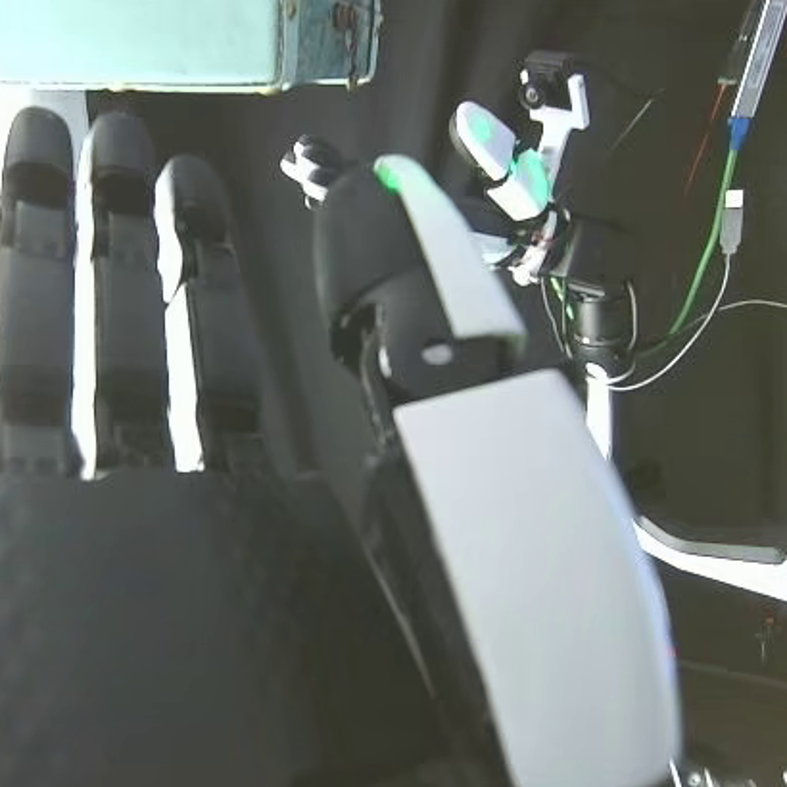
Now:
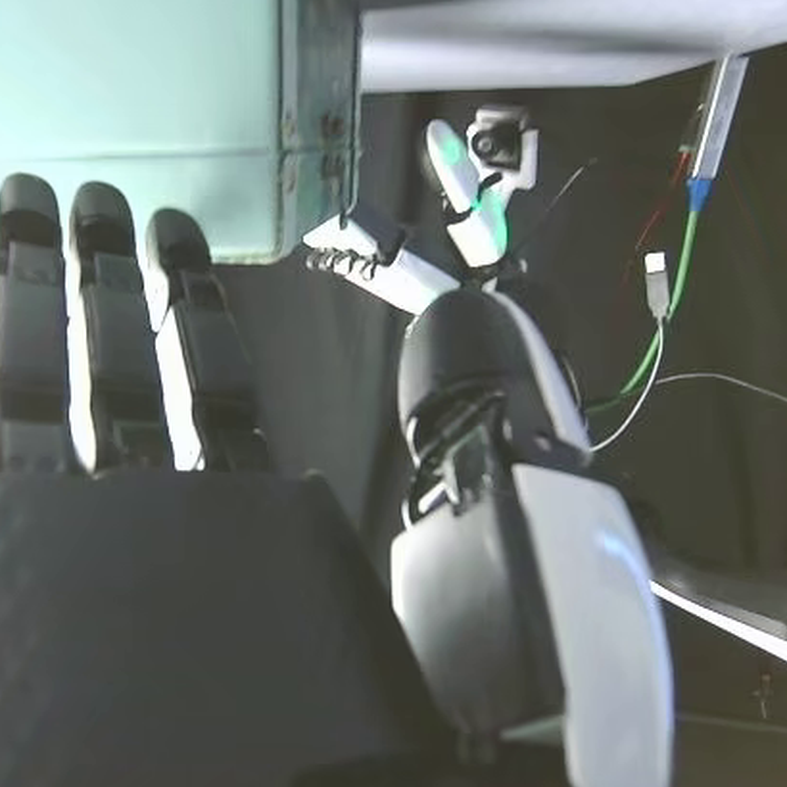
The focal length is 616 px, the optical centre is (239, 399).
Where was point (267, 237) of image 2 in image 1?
[267, 63]
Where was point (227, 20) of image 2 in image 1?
out of view
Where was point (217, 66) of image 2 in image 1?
out of view
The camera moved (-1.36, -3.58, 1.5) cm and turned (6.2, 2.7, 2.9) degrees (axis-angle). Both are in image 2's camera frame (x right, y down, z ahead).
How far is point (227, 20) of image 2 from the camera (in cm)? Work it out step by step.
Same point in image 1: out of view, so can't triangulate
Depth by eye: about 16.3 cm
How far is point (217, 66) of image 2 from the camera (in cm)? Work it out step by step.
Same point in image 1: out of view, so can't triangulate
Depth by eye: about 16.9 cm
